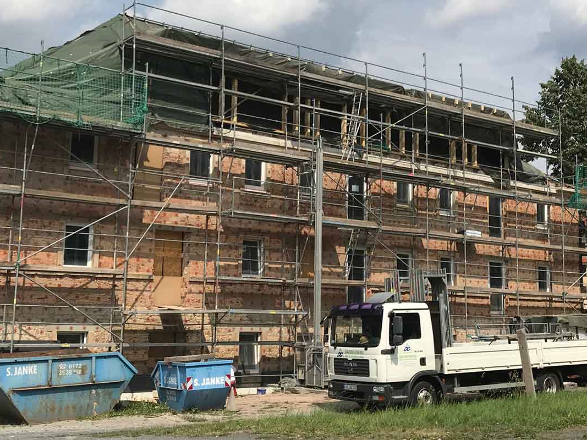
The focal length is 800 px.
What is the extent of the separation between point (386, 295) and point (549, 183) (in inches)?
637

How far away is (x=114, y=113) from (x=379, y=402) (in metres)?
9.58

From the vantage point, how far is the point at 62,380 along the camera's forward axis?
1586 centimetres

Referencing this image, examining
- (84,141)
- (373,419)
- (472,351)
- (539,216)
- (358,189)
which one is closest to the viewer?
(373,419)

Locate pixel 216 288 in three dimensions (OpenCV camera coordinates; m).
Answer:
(-2.03, 1.81, 21.02)

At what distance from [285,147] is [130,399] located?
8407 mm

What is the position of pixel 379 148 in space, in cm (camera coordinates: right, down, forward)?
(274, -229, 2537)

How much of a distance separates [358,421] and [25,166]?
9.77 meters

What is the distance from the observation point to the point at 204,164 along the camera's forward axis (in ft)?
72.8

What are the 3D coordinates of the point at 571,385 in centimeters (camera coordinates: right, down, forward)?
(713, 426, 2035)

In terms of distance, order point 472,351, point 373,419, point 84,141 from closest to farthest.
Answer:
1. point 373,419
2. point 472,351
3. point 84,141

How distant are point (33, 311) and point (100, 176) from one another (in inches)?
147

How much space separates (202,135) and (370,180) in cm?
575

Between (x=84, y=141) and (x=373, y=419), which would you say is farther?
(x=84, y=141)

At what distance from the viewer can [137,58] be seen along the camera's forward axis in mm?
21312

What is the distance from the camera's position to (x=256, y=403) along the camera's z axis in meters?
19.1

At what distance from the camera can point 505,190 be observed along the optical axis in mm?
28570

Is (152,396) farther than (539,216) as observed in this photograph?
No

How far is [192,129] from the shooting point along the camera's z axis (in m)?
21.8

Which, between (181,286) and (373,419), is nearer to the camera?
(373,419)

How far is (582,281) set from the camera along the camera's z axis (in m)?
30.9

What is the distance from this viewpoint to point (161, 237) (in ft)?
69.7

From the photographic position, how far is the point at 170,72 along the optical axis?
21.8m
